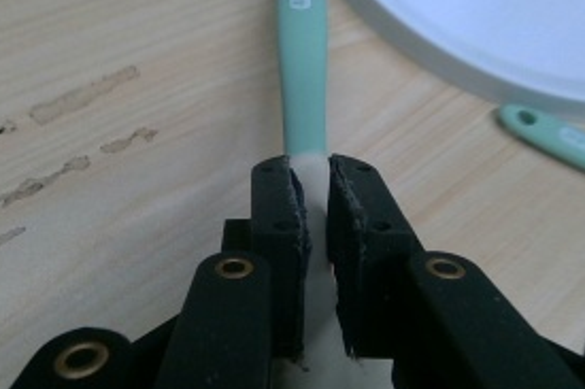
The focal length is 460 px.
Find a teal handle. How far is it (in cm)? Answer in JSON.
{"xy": [303, 60], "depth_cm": 12.5}
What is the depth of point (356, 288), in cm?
8.0
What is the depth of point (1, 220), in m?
0.135
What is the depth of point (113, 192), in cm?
14.3
